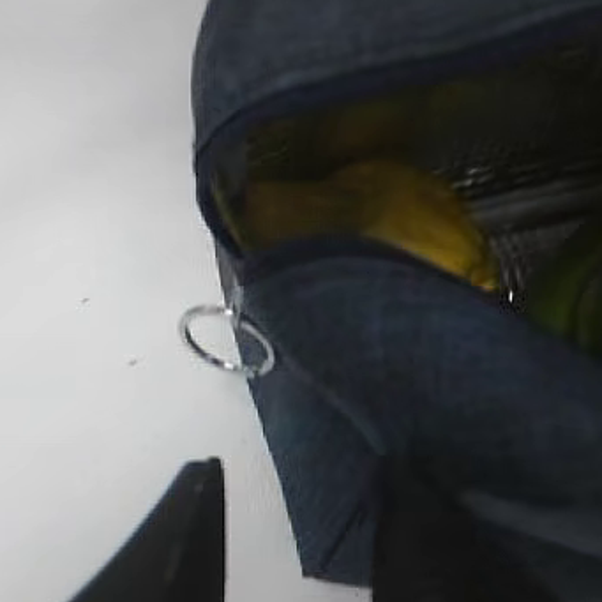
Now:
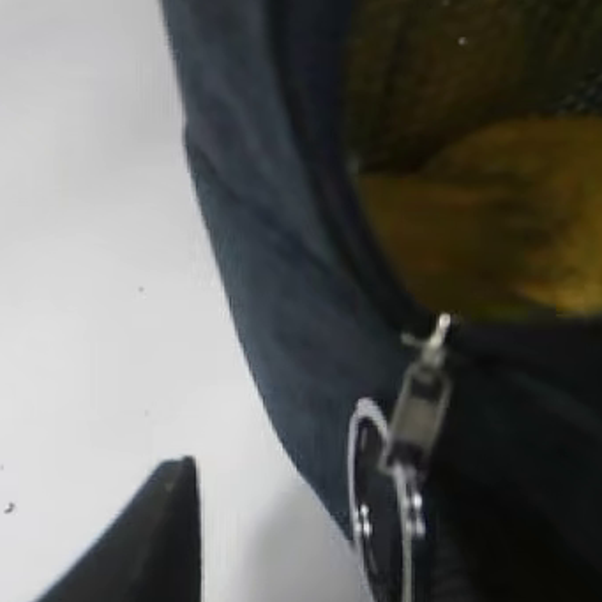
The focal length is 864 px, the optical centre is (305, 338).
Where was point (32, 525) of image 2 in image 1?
[87, 313]
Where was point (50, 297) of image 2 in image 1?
[123, 191]
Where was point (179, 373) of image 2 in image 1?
[184, 253]
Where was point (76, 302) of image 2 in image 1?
[137, 198]
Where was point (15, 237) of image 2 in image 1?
[111, 148]
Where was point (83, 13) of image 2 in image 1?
[187, 3]
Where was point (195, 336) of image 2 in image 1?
[199, 235]
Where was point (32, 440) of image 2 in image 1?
[96, 270]
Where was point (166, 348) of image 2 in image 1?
[181, 238]
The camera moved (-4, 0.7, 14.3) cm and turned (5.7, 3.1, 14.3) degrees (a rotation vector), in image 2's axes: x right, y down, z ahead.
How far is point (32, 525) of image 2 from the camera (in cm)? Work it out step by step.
In image 1: (87, 313)
Lens distortion: small
Corrected for the turn = (87, 313) rotated by (-5.7, -3.1, -14.3) degrees = (47, 460)
Shift in y = 460 - 525 = -65 px
Pixels from centre = 460 - 338 = 122 px
Depth = (focal length · move down - pixels from centre · move ahead) / shift = (864 · 0.7 - 122 · 14.3) / (-65) = (604.8 - 1744.6) / (-65) = -1139.8 / (-65) = 17.5 cm
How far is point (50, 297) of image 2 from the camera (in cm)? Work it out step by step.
In image 1: (123, 191)
Lens distortion: small
Corrected for the turn = (123, 191) rotated by (-5.7, -3.1, -14.3) degrees = (56, 331)
Shift in y = 331 - 297 = 34 px
Pixels from centre = 331 - 338 = -7 px
Depth = (focal length · move down - pixels from centre · move ahead) / shift = (864 · 0.7 - (-7) · 14.3) / 34 = (604.8 - (-100.1)) / 34 = 704.9 / 34 = 20.7 cm
